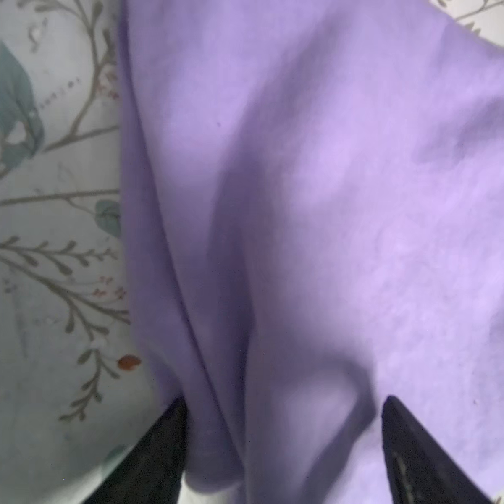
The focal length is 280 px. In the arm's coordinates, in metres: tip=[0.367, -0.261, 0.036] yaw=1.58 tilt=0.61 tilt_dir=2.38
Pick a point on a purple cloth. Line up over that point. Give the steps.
Purple cloth: pixel (363, 169)
Going straight down, the gripper lands at: (258, 386)
Error right in the picture ≈ 0.021 m
Error up in the picture ≈ 0.075 m
Picture right, in the arm's axes = (cos(yaw), sin(yaw)) = (cos(1.58), sin(1.58)) = (-0.009, 1.000)
Picture up, in the arm's axes = (-sin(yaw), cos(yaw)) = (-1.000, -0.009)
Move = error right · picture right + error up · picture up = 0.021 · (-0.009, 1.000) + 0.075 · (-1.000, -0.009) = (-0.075, 0.020) m
Goal = tip + move = (0.367, -0.261) + (-0.075, 0.020) = (0.292, -0.241) m
Length of the move = √((-0.075)² + 0.020²) = 0.078 m
Already lined up (within 0.02 m)? 0.078 ≥ 0.02, so no
